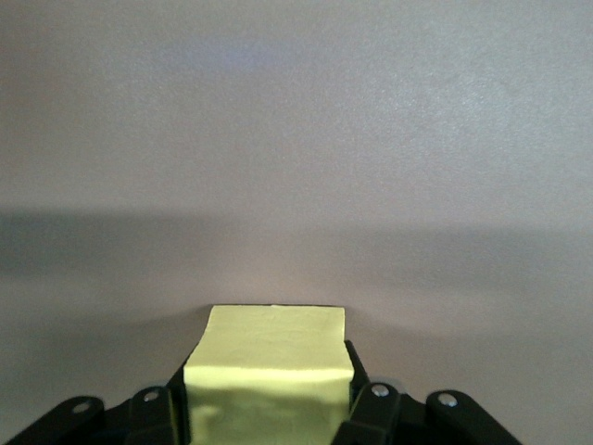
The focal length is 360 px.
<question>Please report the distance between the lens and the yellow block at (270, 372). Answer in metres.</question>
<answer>Close to 0.120 m.</answer>
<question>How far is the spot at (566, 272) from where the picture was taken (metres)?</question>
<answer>Roughly 0.187 m.</answer>
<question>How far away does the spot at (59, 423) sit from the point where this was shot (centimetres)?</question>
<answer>I'd estimate 9.7 cm.</answer>
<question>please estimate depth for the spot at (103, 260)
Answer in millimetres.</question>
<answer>176 mm from the camera.</answer>
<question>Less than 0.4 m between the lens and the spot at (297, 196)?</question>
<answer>Yes.</answer>
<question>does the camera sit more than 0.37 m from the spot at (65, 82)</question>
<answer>No.</answer>
